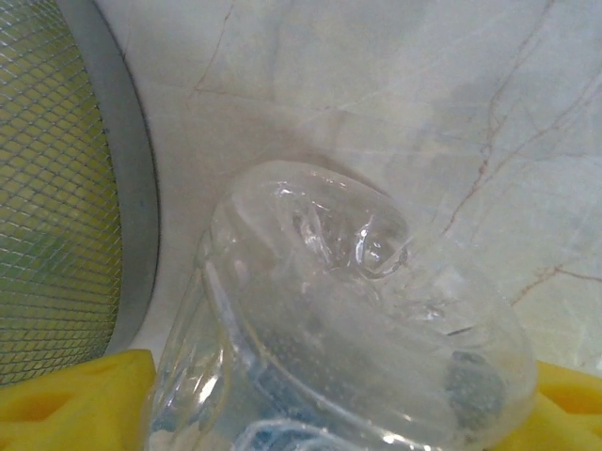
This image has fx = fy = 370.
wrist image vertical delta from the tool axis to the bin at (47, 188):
up: 4 centimeters
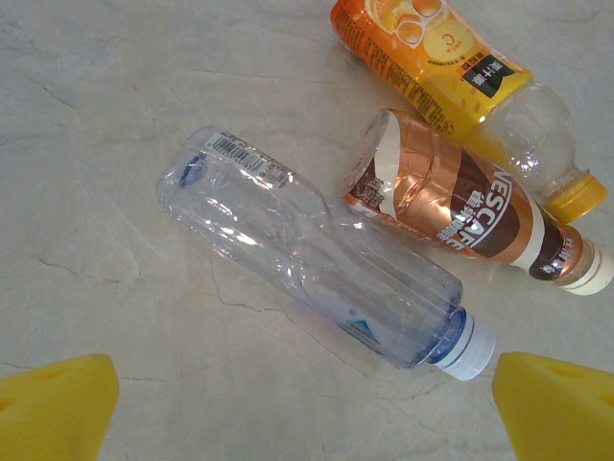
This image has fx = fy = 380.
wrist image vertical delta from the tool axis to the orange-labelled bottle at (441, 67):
up: 6 centimeters
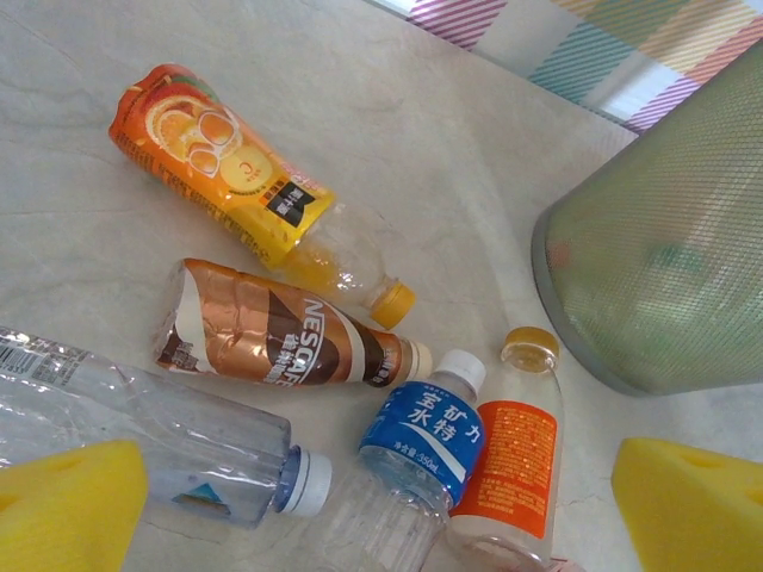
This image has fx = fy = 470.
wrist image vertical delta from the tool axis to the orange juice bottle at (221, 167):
up: 2 centimeters
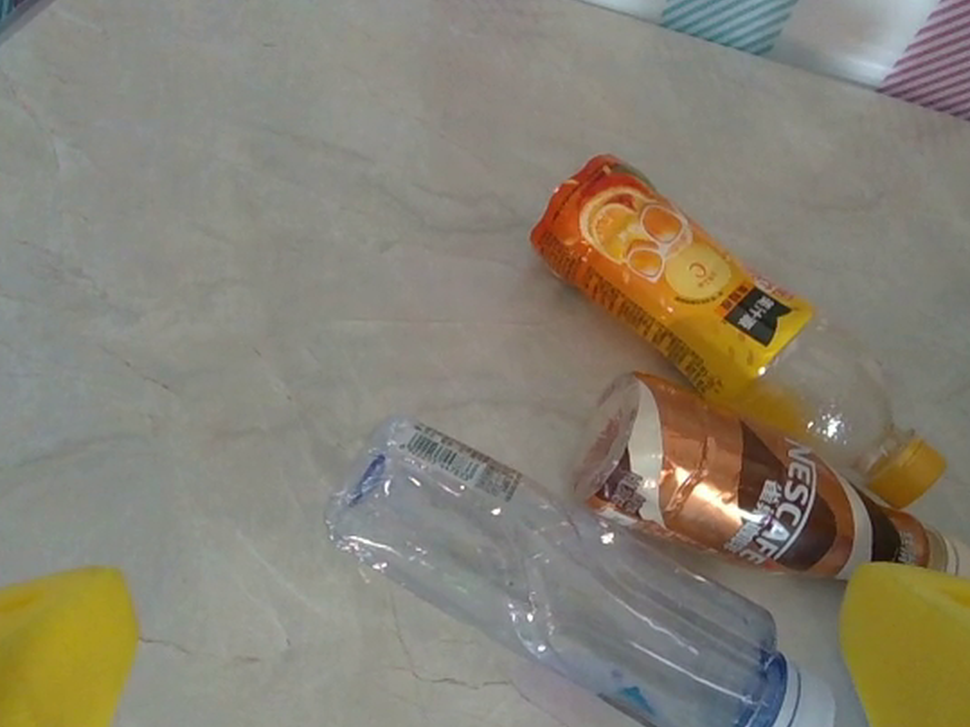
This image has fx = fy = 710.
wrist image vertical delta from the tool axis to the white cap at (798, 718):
down: 14 centimeters
